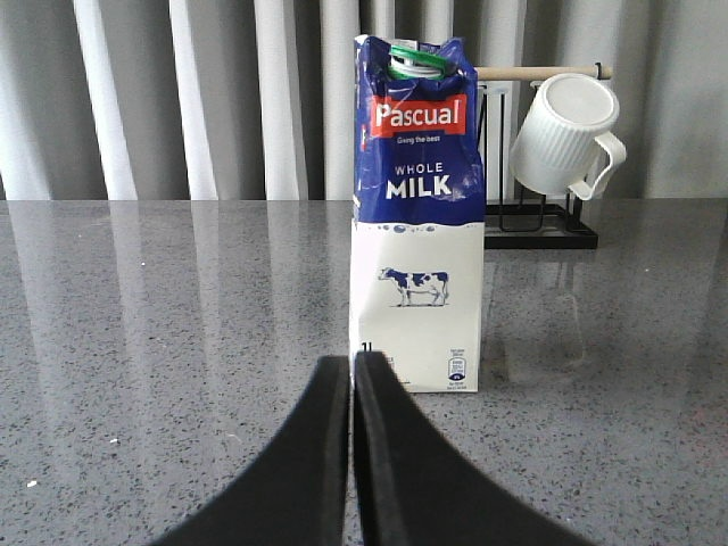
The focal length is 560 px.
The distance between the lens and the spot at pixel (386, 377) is 100 millimetres.
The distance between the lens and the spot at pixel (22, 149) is 763 millimetres.
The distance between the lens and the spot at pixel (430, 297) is 306 millimetres.
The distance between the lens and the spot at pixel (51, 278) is 519 millimetres.
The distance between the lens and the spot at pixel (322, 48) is 720 millimetres.
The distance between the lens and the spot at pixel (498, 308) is 445 millimetres.
